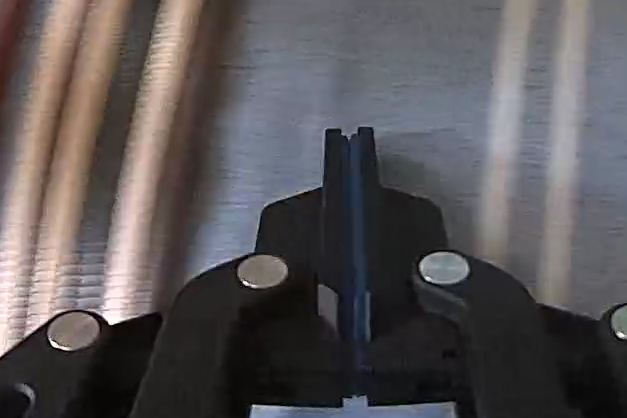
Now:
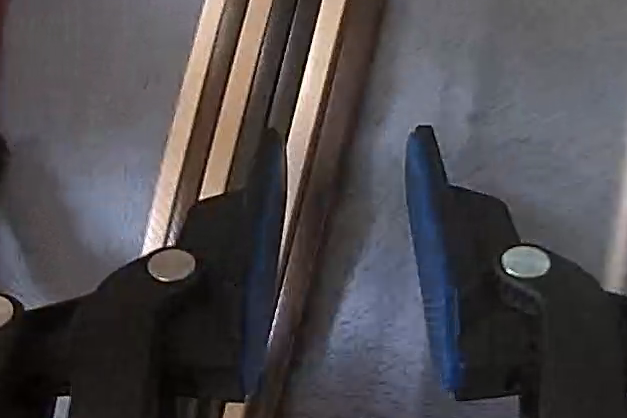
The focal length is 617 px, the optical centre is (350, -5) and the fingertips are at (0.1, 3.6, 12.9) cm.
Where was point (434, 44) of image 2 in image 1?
[294, 18]
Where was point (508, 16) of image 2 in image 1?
out of view
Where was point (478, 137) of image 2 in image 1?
[341, 107]
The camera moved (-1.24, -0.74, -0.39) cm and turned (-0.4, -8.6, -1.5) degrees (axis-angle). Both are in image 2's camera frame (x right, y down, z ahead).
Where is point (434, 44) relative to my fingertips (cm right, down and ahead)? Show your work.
Match in image 1: (294, 18)
Lens distortion: small
Corrected for the turn = (294, 18) rotated by (0.4, 8.6, 1.5) degrees = (386, 13)
Shift in x = 386 - 434 = -48 px
Pixels from centre = 386 - 350 = 36 px
Depth = (focal length × move right - pixels from centre × move ahead) / shift = (617 × (-1.24) - 36 × (-0.39)) / (-48) = (-765.08 - (-14.04)) / (-48) = -751.04 / (-48) = 15.6 cm
Right of the camera = (x - centre x) × depth / focal length = (434 - 350) × 15.6 / 617 = 2.1 cm
Down from the camera = (y - centre y) × depth / focal length = (44 - (-5)) × 15.6 / 617 = 1.2 cm
Offset = (right, down, depth) - fingertips = (2.1, 1.2, 15.6) - (0.1, 3.6, 12.9) = (2.0, -2.4, 2.7) cm
Between the fingers? no
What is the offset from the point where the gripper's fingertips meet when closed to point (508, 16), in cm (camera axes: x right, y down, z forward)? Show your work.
Match in image 1: out of view, so can't triangulate
Depth ≈ 15.0 cm
Right of the camera = (x - centre x) × depth / focal length = (508 - 350) × 15.0 / 617 = 3.8 cm
Down from the camera = (y - centre y) × depth / focal length = (16 - (-5)) × 15.0 / 617 = 0.5 cm
Offset = (right, down, depth) - fingertips = (3.8, 0.5, 15.0) - (0.1, 3.6, 12.9) = (3.7, -3.1, 2.1) cm
Between the fingers? no
